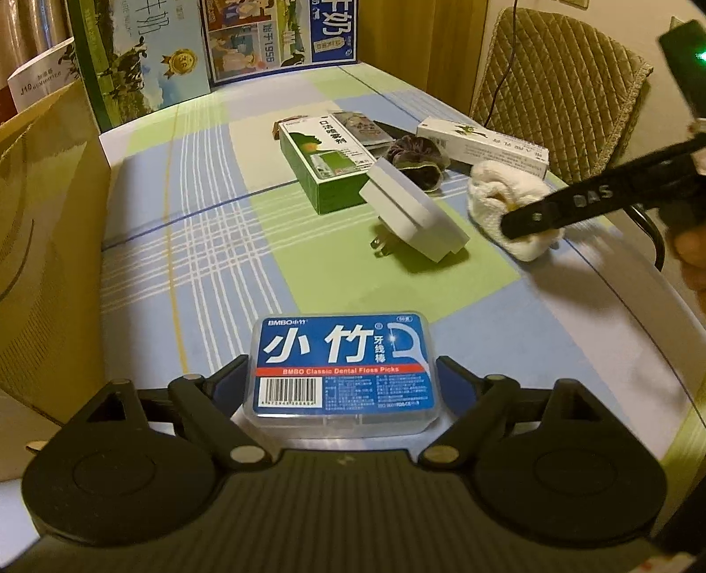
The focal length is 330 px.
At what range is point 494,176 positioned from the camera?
21.0 cm

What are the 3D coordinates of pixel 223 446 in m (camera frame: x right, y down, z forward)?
(-0.028, 0.035, 0.062)

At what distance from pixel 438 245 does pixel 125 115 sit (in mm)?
528

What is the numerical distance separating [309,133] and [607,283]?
28.9cm

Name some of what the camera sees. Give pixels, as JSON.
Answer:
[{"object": "clear dental floss pick box", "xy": [342, 366]}, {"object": "cardboard box", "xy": [39, 243]}]

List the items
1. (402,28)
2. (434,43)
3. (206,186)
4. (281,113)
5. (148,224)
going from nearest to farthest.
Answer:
(148,224) → (206,186) → (281,113) → (402,28) → (434,43)

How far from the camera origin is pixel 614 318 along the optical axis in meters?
0.19

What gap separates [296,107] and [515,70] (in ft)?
2.04

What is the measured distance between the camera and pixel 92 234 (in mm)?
208

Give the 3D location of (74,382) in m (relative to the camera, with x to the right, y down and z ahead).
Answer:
(-0.143, 0.051, 0.119)

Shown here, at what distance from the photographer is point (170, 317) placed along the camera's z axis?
0.19 m

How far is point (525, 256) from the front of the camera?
8.25 inches

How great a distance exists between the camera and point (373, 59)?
25.33 inches

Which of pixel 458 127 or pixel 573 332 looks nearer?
pixel 573 332

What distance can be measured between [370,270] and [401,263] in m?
0.02

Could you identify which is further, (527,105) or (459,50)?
(459,50)

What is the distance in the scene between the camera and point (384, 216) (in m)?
0.19

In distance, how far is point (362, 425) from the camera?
12.9cm
